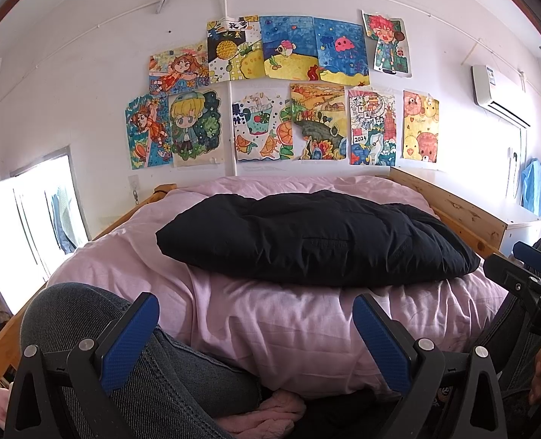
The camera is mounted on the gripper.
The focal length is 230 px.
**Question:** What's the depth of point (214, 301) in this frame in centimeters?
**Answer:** ~28.2 cm

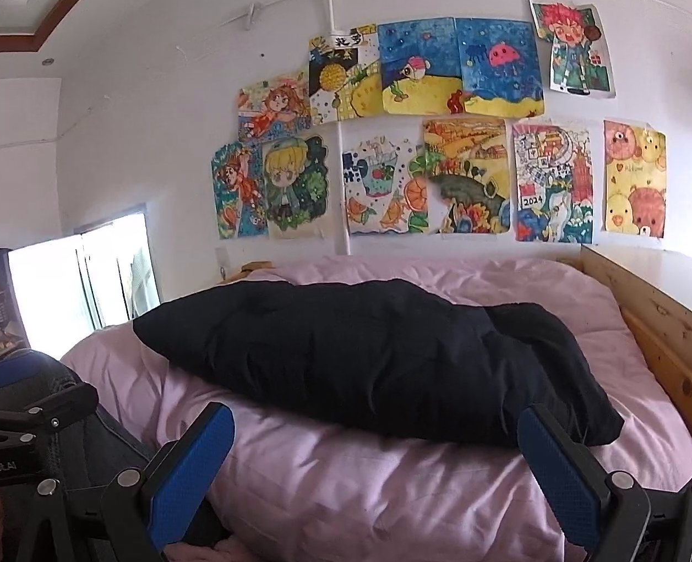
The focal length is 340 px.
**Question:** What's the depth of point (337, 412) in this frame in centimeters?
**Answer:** ~26.1 cm

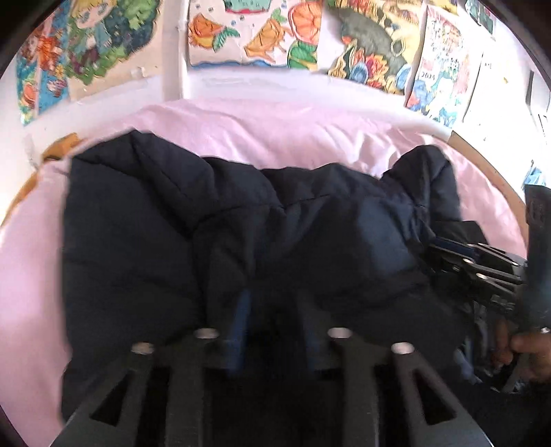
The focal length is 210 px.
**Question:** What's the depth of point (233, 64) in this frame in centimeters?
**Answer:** ~29.5 cm

